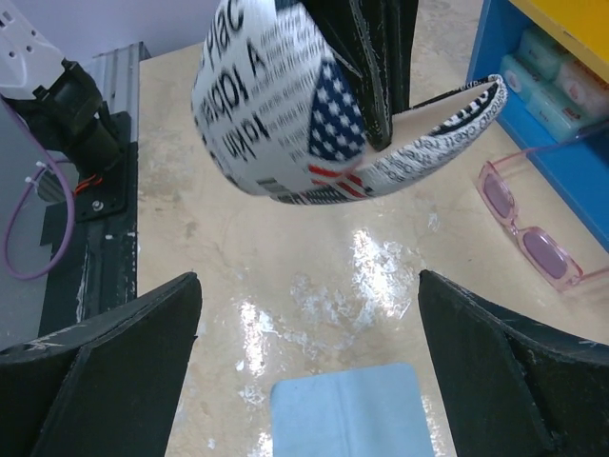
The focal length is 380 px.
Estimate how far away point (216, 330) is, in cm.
38.8
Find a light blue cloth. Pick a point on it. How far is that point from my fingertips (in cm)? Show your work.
Where the fingertips would meet: pixel (308, 279), depth ≈ 14.9 cm
Light blue cloth: pixel (364, 411), depth ≈ 32.7 cm
Forward = object depth - fingertip depth = 32.7 - 14.9 = 17.8 cm
Right of the fingertips ≈ 4.8 cm
Down from the fingertips ≈ 13.8 cm
Distance = √(forward² + right² + down²) = √(17.8² + 4.8² + 13.8²) = 23.0 cm
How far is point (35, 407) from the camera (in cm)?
6.1
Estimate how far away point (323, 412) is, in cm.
33.3
